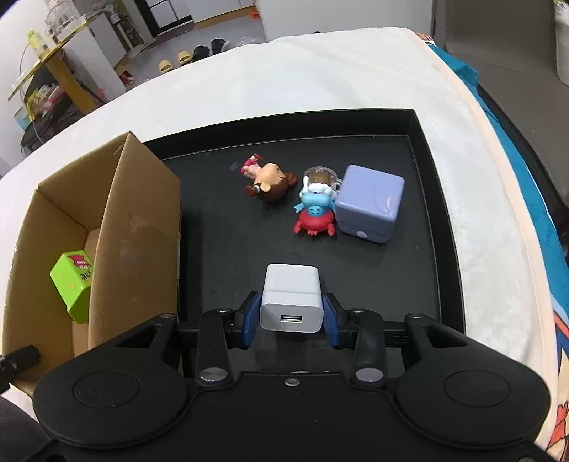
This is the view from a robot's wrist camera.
### Someone wants to drag the carton near (142, 227) to the brown-haired doll. Do they drag it right or left in the picture?
A: left B: right
B

### In this wrist photo, which way must the black tray near (423, 149) be shifted sideways to sit at the horizontal centre?
A: right B: left
B

### Is the white charger at a smaller or larger distance from the camera than the black tray near (423, 149)? Pick closer or farther.
A: closer B: farther
A

### Horizontal direction for moving the green box near (73, 283) to the white charger? (left/right)
A: left B: right
B

### Depth from the camera, the white charger as reference: is the brown-haired doll closer or farther?
A: farther B: closer
A

### Pick up or down. In the frame, which way is the carton near (142, 227) from the black tray near (423, 149)?
A: up B: down
B

